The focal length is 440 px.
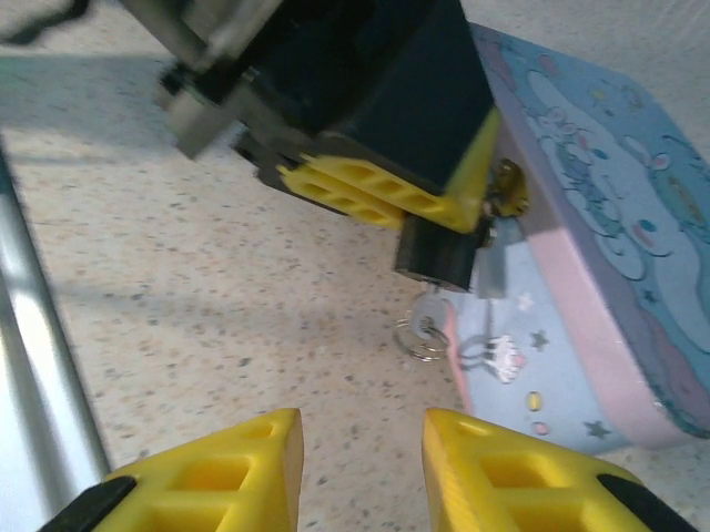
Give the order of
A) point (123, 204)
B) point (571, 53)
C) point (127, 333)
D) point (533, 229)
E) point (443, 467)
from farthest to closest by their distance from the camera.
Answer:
point (571, 53)
point (123, 204)
point (127, 333)
point (533, 229)
point (443, 467)

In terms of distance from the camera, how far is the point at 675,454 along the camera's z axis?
20.5 centimetres

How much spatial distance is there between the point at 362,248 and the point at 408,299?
39 millimetres

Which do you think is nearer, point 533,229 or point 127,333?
point 533,229

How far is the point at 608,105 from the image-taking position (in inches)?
7.99

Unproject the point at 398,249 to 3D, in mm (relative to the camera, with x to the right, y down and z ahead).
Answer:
(14, -7, 145)

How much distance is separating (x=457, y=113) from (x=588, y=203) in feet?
0.228

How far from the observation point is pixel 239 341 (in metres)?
0.205

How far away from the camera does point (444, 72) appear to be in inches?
4.43

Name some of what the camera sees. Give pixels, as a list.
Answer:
- key [424, 321]

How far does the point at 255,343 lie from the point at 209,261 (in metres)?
0.052

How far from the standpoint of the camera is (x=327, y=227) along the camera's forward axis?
24.6cm

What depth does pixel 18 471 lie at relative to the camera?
166mm

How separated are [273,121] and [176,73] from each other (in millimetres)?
39

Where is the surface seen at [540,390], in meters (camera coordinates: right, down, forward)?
(0.061, 0.040, 0.143)

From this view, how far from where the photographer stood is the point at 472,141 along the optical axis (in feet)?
0.389

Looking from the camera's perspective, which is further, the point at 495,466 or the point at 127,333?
the point at 127,333

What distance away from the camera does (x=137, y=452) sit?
175 millimetres
